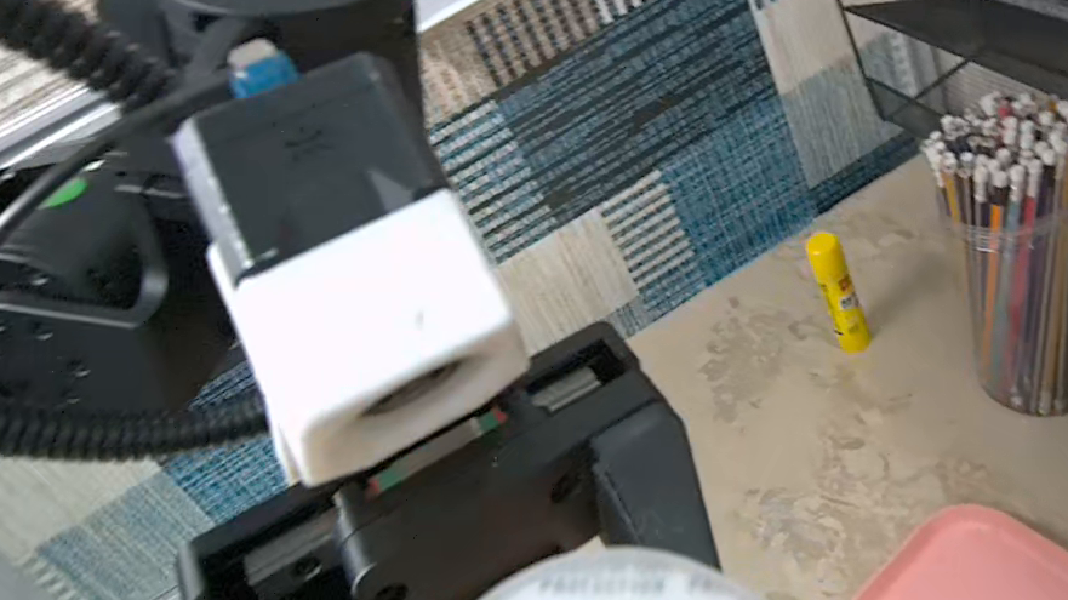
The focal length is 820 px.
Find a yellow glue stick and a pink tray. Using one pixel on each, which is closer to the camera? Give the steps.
Yellow glue stick: at (823, 251), depth ≈ 61.3 cm
Pink tray: at (986, 599), depth ≈ 46.3 cm
Depths: 46.3 < 61.3
Closer: pink tray
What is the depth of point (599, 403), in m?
0.180
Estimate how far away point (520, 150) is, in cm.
75.4
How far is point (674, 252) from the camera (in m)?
0.848
